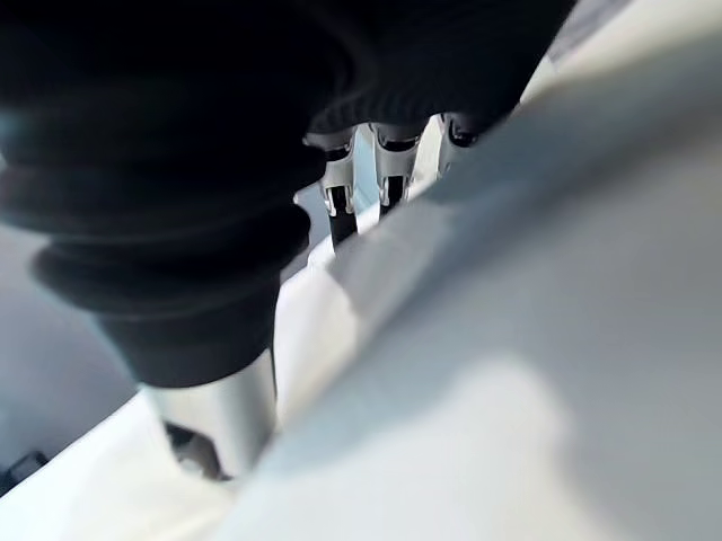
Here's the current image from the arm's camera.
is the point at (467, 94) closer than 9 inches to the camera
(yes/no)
Yes
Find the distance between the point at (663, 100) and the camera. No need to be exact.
6 inches
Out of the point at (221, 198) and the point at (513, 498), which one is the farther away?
The point at (513, 498)
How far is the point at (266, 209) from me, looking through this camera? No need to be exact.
3 inches
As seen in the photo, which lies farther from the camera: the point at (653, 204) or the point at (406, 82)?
The point at (653, 204)
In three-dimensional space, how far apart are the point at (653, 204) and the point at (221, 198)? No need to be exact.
6 inches
